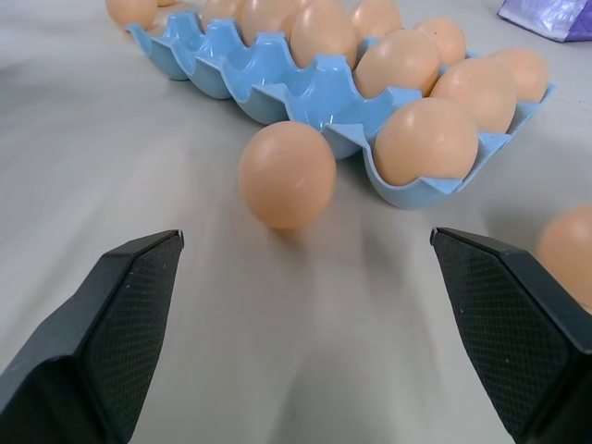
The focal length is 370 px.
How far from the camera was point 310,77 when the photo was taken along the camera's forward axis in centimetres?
21.3

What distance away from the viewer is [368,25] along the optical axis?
0.851 feet

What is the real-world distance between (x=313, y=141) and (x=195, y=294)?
0.248ft

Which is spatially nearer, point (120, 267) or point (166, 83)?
point (120, 267)

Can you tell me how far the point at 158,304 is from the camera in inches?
3.30

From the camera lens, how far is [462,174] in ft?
0.522

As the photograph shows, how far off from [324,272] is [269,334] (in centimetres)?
3.4

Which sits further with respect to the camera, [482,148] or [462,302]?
[482,148]

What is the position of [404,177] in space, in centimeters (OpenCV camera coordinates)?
(5.0, -1.9, 15.9)

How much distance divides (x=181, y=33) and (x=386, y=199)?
186 mm

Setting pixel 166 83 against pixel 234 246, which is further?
pixel 166 83

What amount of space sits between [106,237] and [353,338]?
11.1cm

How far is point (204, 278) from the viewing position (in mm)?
140

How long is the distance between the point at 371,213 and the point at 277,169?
0.055 m

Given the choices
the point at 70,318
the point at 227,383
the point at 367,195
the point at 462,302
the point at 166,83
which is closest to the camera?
the point at 70,318

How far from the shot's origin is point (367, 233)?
162mm

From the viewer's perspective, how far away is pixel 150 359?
0.253ft

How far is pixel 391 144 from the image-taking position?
0.535ft

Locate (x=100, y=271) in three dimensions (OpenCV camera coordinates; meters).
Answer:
(-0.037, 0.010, 0.071)

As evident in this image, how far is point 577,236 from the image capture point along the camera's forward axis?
13.6 cm

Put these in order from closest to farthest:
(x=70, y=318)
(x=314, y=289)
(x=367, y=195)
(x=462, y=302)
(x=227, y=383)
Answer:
(x=70, y=318), (x=462, y=302), (x=227, y=383), (x=314, y=289), (x=367, y=195)

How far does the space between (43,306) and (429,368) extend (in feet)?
0.444

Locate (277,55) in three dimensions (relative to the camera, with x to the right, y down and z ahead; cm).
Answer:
(-0.8, -10.6, 23.4)
